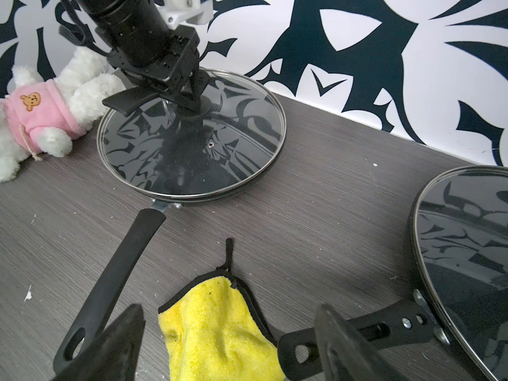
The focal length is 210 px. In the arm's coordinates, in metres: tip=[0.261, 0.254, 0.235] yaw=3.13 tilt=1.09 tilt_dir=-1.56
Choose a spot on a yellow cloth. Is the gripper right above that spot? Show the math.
Yellow cloth: pixel (218, 348)
Where the gripper would land: (241, 340)
Gap right in the image ≈ -0.026 m
Gap up in the image ≈ -0.007 m
Image right, in the arm's axes = (cos(yaw), sin(yaw)) = (cos(3.13), sin(3.13)) = (-1.000, 0.012)
Image up, in the arm's axes = (-sin(yaw), cos(yaw)) = (-0.012, -1.000)
Move = gap right · image right + gap up · image up = -0.026 · (-1.000, 0.012) + (-0.007) · (-0.012, -1.000) = (0.026, 0.007) m
New position = tip + move = (0.261, 0.254) + (0.026, 0.007) = (0.287, 0.261) m
Distance to move = √(0.026² + 0.007²) = 0.027 m
Lined up (within 0.02 m)? 0.027 ≥ 0.02, so no
